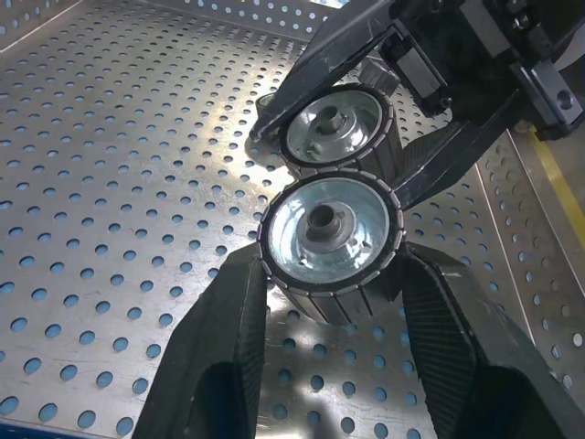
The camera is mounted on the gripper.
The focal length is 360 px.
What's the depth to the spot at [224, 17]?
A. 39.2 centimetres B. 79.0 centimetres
A.
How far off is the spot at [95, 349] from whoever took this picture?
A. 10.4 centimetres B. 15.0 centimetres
B.
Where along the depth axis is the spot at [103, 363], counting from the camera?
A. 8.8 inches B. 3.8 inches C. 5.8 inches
C.
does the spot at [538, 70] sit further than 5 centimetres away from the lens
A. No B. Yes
B.
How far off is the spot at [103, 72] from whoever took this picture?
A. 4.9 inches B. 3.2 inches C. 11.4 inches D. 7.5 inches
C.
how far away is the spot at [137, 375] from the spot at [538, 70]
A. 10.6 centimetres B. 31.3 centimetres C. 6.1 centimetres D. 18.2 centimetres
D.
